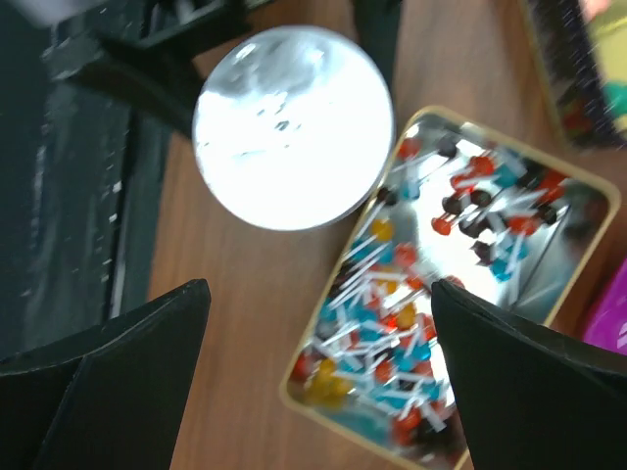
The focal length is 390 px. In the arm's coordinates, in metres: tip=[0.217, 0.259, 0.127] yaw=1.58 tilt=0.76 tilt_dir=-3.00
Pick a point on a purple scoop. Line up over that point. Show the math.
Purple scoop: pixel (605, 330)
Going straight down, the gripper lands at: (340, 246)
Gap right in the picture ≈ 0.162 m
Gap up in the picture ≈ -0.043 m
Picture right, in the arm's axes = (cos(yaw), sin(yaw)) = (cos(1.58), sin(1.58)) = (-0.009, 1.000)
Picture up, in the arm's axes = (-sin(yaw), cos(yaw)) = (-1.000, -0.009)
Move = gap right × picture right + gap up × picture up = 0.162 × (-0.009, 1.000) + (-0.043) × (-1.000, -0.009) = (0.042, 0.162) m
New position = tip + move = (0.217, 0.259) + (0.042, 0.162) = (0.259, 0.421) m
Distance to move = √(0.042² + 0.162²) = 0.167 m
Lined up to begin with (within 0.02 m)? 0.167 ≥ 0.02, so no
